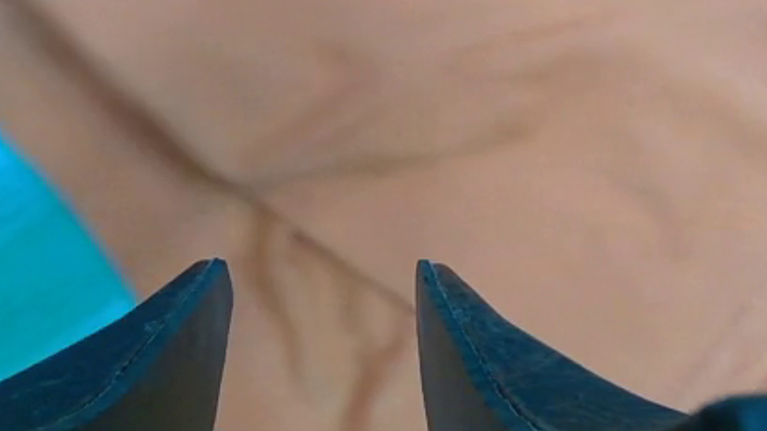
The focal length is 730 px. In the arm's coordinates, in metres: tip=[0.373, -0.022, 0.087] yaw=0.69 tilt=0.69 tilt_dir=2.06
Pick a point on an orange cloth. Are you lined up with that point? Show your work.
Orange cloth: pixel (603, 58)
Going straight down, the gripper lands at: (294, 201)
Gap right in the image ≈ 0.096 m
Gap up in the image ≈ 0.040 m
Image right, in the arm's axes = (cos(yaw), sin(yaw)) = (cos(0.69), sin(0.69)) = (0.771, 0.637)
Image up, in the arm's axes = (-sin(yaw), cos(yaw)) = (-0.637, 0.771)
Move = gap right · image right + gap up · image up = 0.096 · (0.771, 0.637) + 0.040 · (-0.637, 0.771) = (0.049, 0.092) m
New position = tip + move = (0.373, -0.022) + (0.049, 0.092) = (0.422, 0.070) m
Length of the move = √(0.049² + 0.092²) = 0.104 m
Lined up (within 0.02 m)? 0.104 ≥ 0.02, so no
